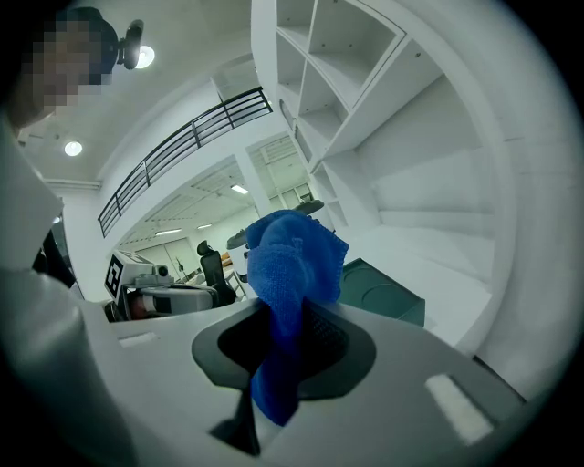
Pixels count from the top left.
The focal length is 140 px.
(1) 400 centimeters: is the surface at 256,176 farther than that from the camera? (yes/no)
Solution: No.
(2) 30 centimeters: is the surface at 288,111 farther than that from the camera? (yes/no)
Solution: Yes.
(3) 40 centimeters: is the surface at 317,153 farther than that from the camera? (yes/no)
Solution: Yes.
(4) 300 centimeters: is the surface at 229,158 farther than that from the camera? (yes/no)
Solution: No.
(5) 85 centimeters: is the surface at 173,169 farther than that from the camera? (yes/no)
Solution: Yes.
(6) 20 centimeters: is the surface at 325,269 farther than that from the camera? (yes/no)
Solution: No.
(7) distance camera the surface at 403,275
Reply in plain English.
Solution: Estimated at 32.5 centimeters.
